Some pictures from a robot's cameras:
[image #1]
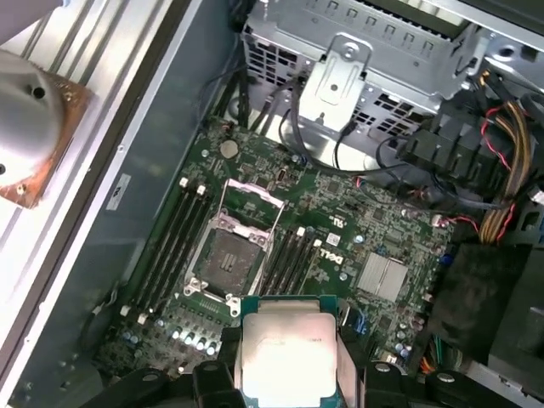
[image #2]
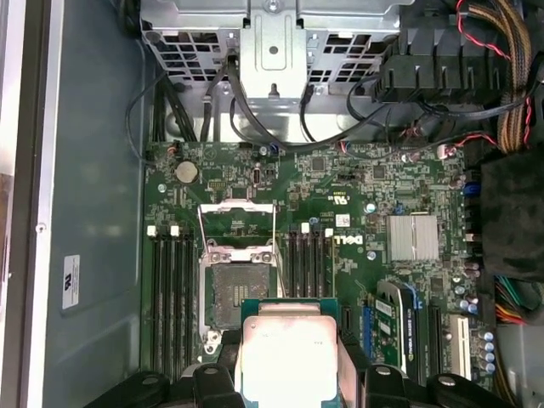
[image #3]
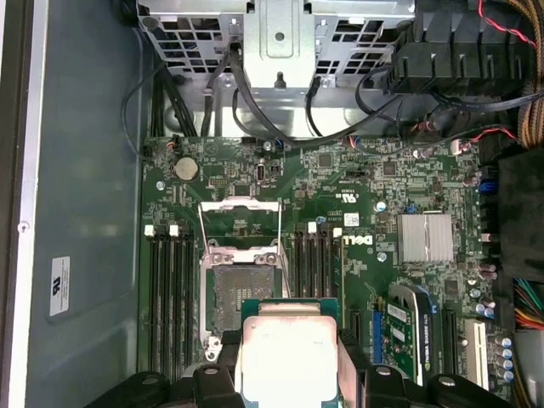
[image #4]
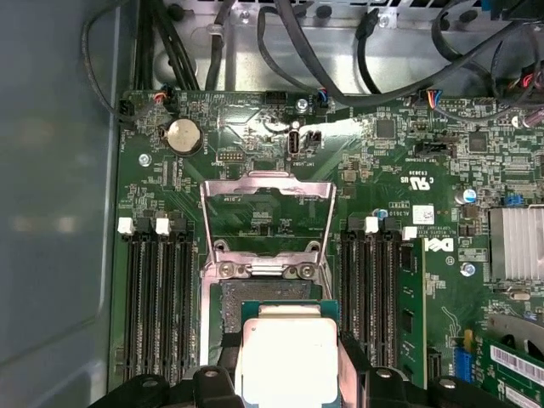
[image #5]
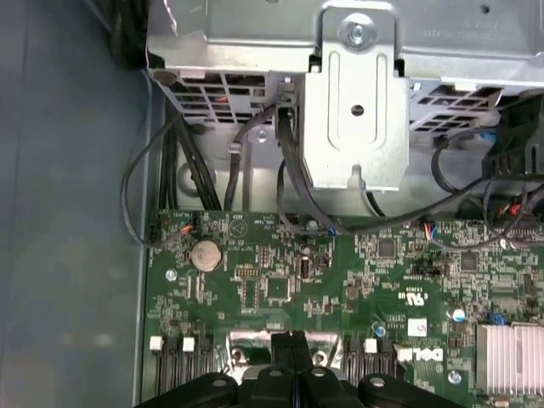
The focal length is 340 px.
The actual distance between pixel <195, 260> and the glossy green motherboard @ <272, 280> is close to 53 mm.
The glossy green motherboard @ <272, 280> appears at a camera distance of 229 mm.
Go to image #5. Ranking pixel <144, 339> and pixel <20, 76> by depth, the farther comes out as pixel <144, 339>.
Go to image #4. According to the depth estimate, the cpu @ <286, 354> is 148 mm from the camera.
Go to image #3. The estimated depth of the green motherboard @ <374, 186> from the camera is 302 mm.
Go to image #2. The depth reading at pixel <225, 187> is 316 mm.
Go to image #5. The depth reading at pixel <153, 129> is 228 mm.
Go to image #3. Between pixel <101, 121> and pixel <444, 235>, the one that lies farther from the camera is pixel <444, 235>.
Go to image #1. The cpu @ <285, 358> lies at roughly 150 mm from the camera.
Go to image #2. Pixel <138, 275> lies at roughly 302 mm from the camera.
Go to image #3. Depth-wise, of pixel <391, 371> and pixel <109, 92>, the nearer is pixel <391, 371>.
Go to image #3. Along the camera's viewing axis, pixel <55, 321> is 177 mm out.
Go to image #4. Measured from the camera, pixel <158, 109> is 205 mm away.
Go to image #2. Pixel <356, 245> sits 314 mm from the camera.
